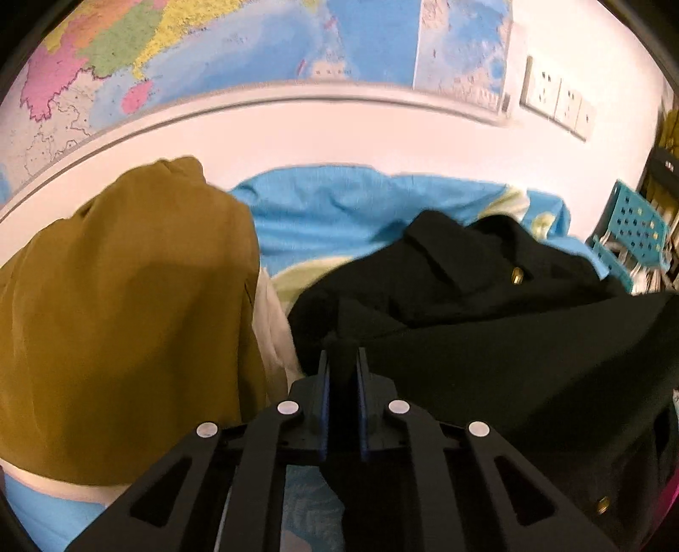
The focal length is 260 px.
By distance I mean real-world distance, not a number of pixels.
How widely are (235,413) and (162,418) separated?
3.2 cm

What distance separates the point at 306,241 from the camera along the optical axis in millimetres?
272

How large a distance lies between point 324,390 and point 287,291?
5.41 inches

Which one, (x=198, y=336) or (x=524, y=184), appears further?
(x=524, y=184)

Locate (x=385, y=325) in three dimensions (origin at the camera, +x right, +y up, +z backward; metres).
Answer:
(0.029, -0.019, -0.158)

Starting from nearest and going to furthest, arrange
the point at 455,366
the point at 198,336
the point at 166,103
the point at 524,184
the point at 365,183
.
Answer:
the point at 198,336, the point at 455,366, the point at 166,103, the point at 365,183, the point at 524,184

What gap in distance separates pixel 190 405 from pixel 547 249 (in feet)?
1.170

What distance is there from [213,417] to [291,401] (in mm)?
40

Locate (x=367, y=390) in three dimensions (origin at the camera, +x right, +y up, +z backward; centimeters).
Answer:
(1.0, -3.3, -8.6)

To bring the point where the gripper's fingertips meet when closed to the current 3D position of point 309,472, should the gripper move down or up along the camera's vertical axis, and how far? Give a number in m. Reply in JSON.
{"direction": "down", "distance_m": 0.068}

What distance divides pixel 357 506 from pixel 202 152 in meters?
0.325

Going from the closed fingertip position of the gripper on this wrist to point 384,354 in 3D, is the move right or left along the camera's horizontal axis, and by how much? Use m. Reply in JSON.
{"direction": "right", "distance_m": 0.025}

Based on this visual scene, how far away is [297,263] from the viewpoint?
0.234 metres

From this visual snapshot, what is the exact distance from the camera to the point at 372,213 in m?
0.302

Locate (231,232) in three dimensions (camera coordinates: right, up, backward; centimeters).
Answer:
(-5.9, 3.4, -13.3)

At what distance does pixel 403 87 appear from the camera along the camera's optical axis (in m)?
0.212

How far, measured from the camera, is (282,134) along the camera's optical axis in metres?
0.234

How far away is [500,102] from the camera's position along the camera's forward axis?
0.226 metres

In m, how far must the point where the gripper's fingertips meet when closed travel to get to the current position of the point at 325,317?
0.057

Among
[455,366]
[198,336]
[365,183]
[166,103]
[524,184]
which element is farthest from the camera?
[524,184]

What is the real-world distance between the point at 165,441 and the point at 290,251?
0.205m

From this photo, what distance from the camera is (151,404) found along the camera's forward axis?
77mm

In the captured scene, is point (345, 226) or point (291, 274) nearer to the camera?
point (291, 274)

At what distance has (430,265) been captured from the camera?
8.49 inches

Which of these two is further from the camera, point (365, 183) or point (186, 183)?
point (365, 183)

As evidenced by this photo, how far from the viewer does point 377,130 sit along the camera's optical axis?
9.85 inches

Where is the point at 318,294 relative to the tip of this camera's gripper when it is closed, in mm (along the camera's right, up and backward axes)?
(-16, 35, -70)
